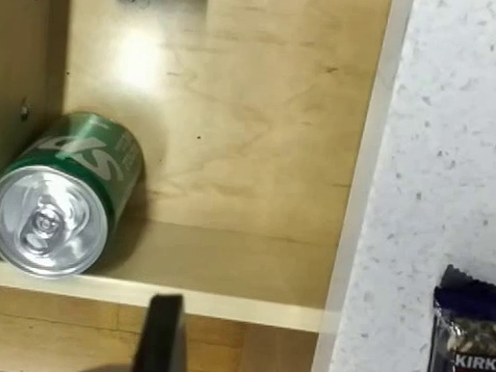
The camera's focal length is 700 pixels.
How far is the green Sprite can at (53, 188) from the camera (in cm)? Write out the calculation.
Physical size ≈ 5.1 cm
Edge pixels: (10, 166), (117, 220)
Size in pixels = √((117 - 10)² + (220 - 166)²) = 120 px
Distance from the camera = focal length × physical size / size in pixels = 700 × 5.1 / 120 = 29.7 cm
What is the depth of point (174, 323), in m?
0.140
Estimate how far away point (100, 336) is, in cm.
123.8
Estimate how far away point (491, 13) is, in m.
0.230
